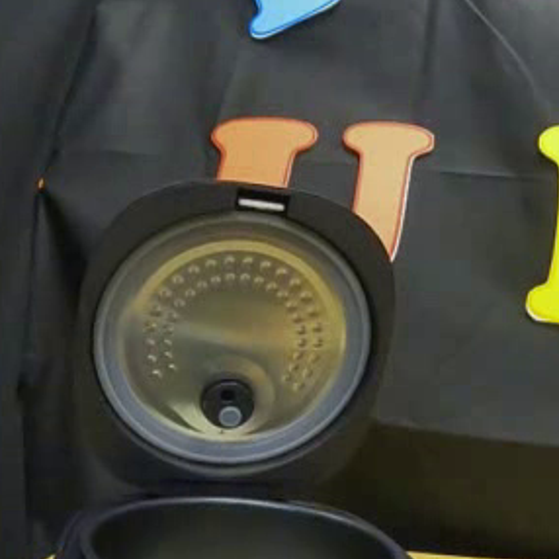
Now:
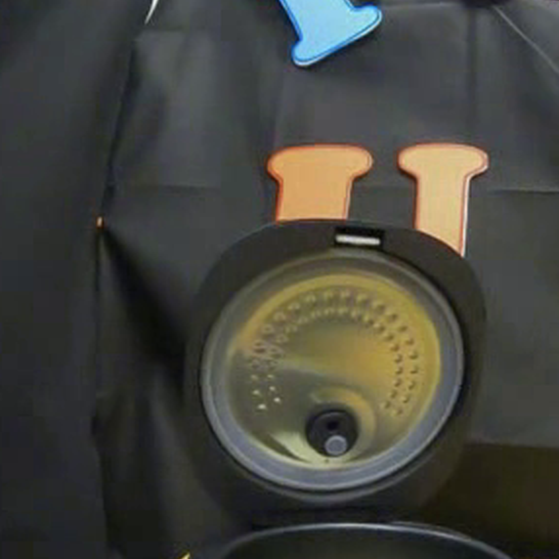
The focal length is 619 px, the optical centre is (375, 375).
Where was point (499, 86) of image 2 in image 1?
[454, 69]
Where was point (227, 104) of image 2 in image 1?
[180, 73]
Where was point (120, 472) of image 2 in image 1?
[42, 439]
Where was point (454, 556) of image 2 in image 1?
[341, 539]
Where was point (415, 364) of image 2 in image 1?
[319, 338]
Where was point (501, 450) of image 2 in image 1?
[420, 435]
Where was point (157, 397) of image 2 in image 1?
[83, 365]
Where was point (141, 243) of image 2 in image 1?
[78, 207]
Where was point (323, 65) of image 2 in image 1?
[279, 39]
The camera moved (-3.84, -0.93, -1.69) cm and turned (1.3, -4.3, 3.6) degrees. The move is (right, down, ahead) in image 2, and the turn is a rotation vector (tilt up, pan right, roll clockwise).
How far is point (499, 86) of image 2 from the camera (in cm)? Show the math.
In image 1: (454, 69)
Lens distortion: too large to triangulate
Depth by eye ≈ 77.6 cm
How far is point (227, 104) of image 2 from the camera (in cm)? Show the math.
In image 1: (180, 73)
Lens distortion: too large to triangulate
Depth by eye ≈ 86.8 cm
